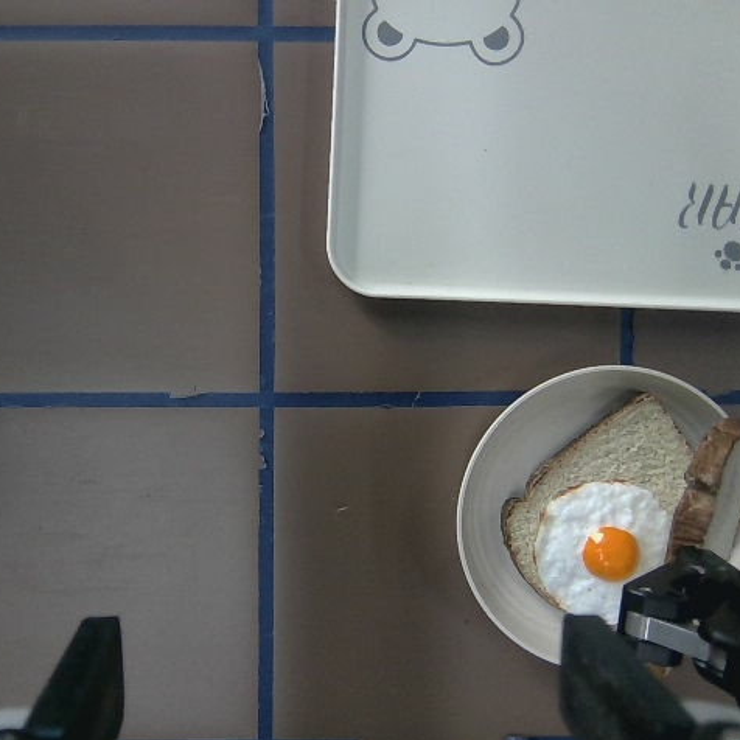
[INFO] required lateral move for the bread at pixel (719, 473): right
